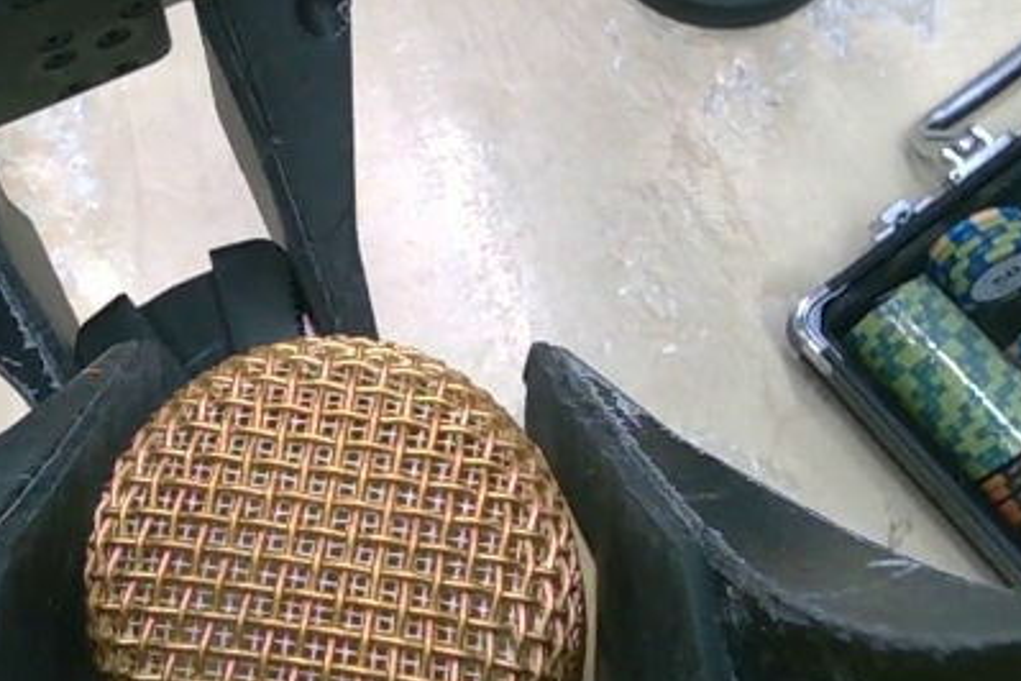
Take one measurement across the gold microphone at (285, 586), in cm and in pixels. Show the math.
Actual size ≈ 4.4 cm
Endpoints: (88, 586), (594, 586)
Apparent size = 594 - 88 = 506 px
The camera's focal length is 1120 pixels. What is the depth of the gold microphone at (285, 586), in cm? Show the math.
Depth = focal length × actual size / apparent size = 1120 × 4.4 / 506 = 9.7 cm
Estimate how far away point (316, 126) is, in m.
0.158
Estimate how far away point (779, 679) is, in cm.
6.4
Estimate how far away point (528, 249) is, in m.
0.479
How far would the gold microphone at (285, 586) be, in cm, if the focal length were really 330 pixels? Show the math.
Depth = focal length × actual size / apparent size = 330 × 4.4 / 506 = 2.9 cm
